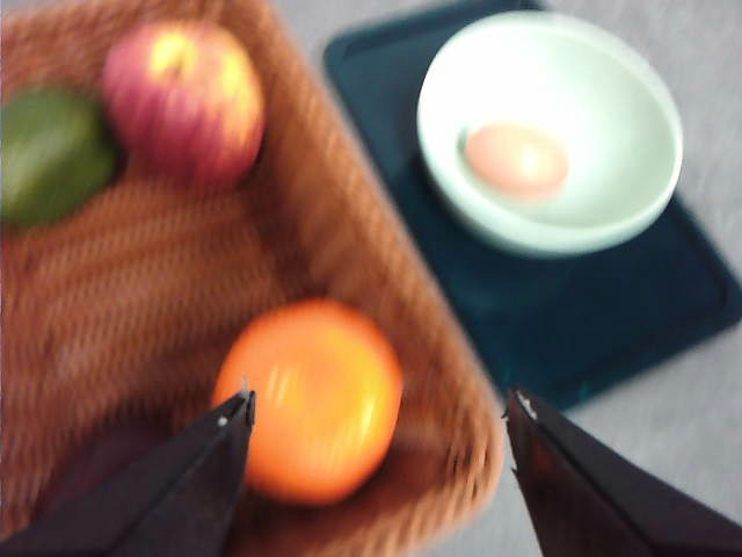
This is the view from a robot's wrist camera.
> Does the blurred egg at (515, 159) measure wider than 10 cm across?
Nope
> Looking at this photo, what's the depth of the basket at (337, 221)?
25.4 cm
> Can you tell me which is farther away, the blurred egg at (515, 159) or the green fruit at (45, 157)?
The blurred egg
